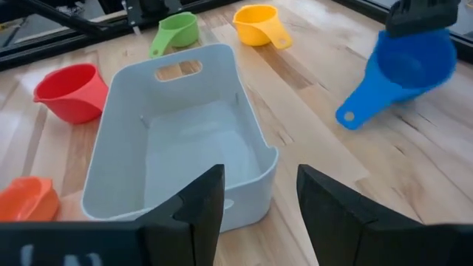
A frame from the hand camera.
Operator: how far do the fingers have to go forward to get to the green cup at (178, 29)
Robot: ~37.3 cm
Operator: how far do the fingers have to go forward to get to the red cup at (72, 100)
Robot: ~21.1 cm
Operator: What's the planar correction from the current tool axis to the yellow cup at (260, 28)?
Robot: 1.9 cm right, 8.2 cm up
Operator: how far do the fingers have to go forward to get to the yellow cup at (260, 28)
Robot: ~32.1 cm
